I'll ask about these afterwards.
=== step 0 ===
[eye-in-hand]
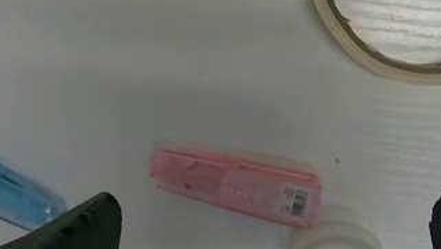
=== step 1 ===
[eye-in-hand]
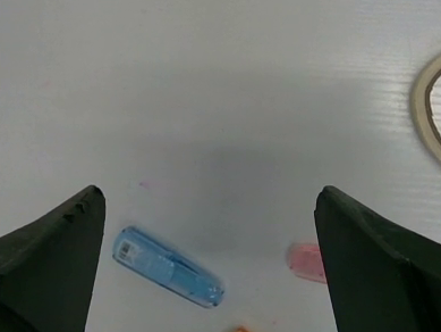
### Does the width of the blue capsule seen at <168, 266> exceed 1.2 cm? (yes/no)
yes

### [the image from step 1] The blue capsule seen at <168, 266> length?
roughly 8.5 cm

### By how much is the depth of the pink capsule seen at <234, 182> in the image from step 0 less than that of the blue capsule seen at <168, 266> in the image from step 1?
4.8 cm

